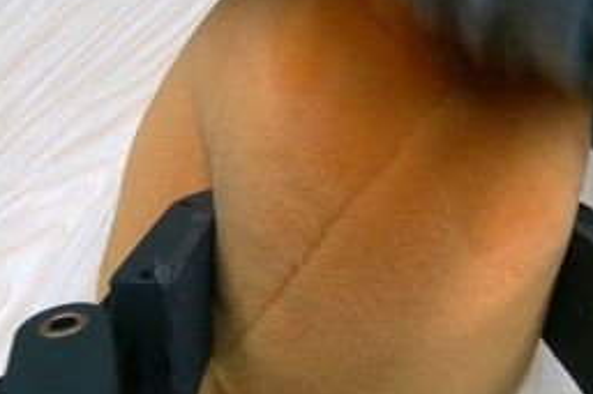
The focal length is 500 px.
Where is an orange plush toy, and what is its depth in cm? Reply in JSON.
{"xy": [388, 160], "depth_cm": 7.2}
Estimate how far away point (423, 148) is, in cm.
7.2
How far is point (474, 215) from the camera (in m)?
0.071
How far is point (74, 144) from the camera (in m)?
0.225
